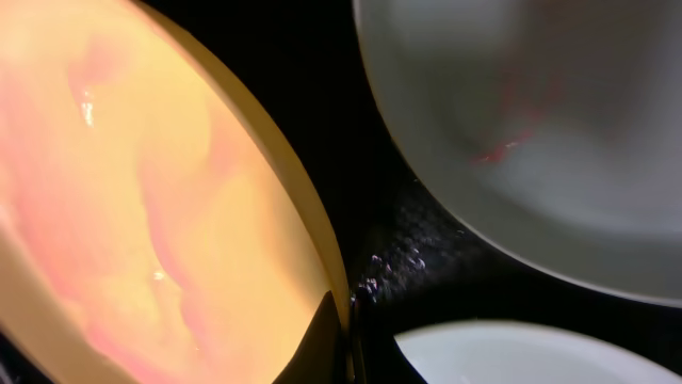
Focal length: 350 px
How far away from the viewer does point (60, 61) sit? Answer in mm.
117
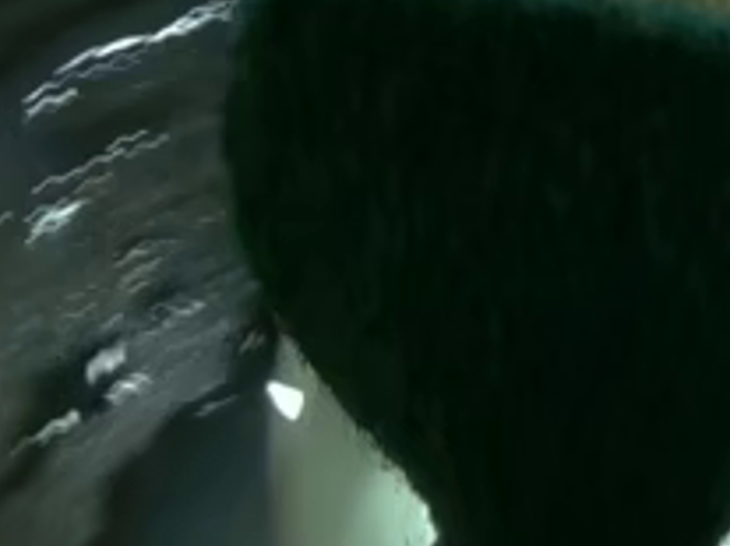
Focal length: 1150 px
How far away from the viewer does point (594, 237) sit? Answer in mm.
69
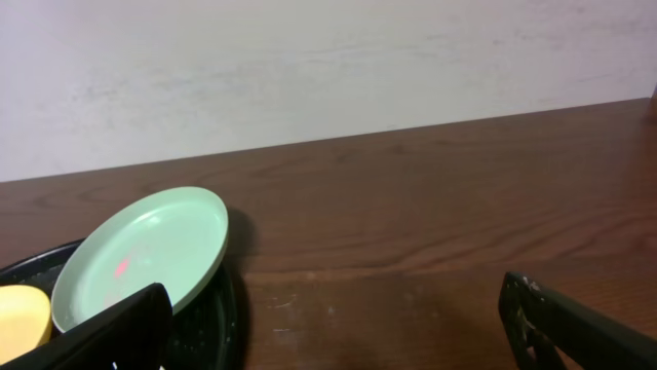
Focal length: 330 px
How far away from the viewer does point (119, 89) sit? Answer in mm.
572
